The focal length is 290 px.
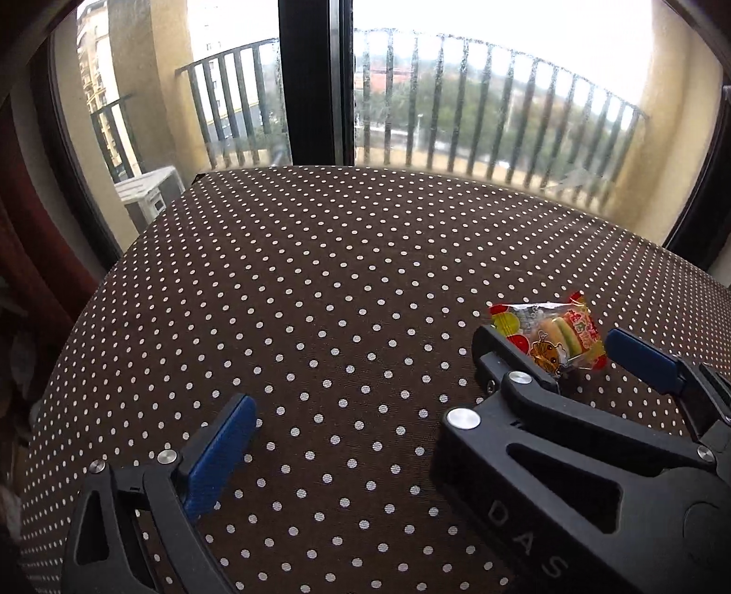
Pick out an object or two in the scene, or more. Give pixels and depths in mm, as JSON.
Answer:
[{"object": "snack packet", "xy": [551, 340], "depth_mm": 101}, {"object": "dotted tablecloth", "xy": [322, 272], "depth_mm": 155}]

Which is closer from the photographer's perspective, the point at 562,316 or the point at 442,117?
the point at 562,316

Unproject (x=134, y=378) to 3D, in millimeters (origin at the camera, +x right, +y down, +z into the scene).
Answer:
(-121, 39, 110)

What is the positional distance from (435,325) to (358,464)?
0.07 metres

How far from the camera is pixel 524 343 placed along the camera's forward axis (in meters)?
0.10

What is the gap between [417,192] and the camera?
0.22 meters

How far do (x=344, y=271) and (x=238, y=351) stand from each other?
70mm

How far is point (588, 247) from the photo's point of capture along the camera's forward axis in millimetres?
183

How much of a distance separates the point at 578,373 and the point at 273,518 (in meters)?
0.15

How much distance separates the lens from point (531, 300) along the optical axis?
0.14 metres

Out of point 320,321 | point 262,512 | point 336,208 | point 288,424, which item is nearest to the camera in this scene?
point 262,512

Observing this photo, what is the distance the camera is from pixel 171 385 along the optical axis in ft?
0.36

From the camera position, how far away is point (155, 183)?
2.817ft

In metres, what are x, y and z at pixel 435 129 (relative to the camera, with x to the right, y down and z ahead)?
(0.099, -0.245, 0.361)

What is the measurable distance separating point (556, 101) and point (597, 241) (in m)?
0.26

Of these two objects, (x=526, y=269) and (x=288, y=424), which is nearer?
(x=288, y=424)

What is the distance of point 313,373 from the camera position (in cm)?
11.7

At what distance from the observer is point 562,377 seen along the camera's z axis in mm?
113
